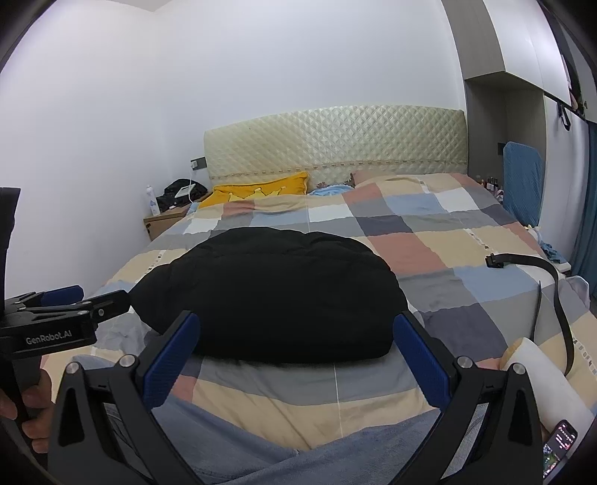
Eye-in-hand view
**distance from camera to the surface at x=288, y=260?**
~0.40 m.

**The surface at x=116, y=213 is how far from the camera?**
~1.16 m.

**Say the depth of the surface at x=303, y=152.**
~1.32 m.

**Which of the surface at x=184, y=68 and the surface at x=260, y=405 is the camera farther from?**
The surface at x=184, y=68.

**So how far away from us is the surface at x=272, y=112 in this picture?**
~1.31 m.

